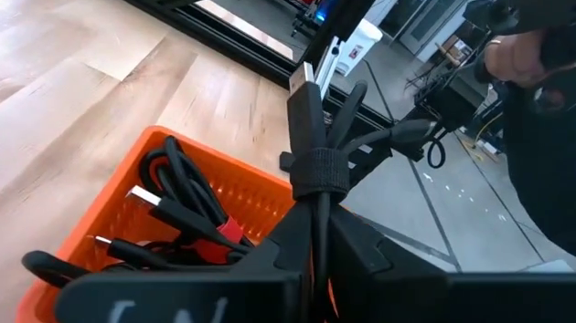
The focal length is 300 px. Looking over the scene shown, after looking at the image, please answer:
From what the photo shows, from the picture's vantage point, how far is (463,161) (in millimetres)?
3581

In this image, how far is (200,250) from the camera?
15.5 cm

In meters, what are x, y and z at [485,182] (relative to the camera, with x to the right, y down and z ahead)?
(2.389, 0.249, 3.526)

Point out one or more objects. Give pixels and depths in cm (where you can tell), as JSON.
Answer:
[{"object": "black strap", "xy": [315, 171], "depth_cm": 10.2}, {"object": "person", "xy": [532, 60]}, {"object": "orange basket", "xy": [240, 183], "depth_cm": 19.5}]

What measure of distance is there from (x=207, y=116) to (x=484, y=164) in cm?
463.5

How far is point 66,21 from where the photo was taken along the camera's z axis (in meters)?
0.305

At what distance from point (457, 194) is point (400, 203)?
1.084 metres

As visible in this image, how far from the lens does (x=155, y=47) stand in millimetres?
360

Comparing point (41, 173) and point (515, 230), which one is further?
point (515, 230)

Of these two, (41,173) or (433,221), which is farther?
(433,221)

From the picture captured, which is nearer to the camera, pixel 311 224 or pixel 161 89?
pixel 311 224

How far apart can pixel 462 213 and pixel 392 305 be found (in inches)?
113.66

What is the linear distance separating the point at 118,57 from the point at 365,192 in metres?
1.720

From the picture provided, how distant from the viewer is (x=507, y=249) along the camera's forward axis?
2.510 metres

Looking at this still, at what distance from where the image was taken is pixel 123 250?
12.6 centimetres

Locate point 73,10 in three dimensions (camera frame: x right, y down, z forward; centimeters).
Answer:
(-23.3, -16.5, 32.2)

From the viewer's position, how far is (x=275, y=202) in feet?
0.671

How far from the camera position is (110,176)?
21.6 cm
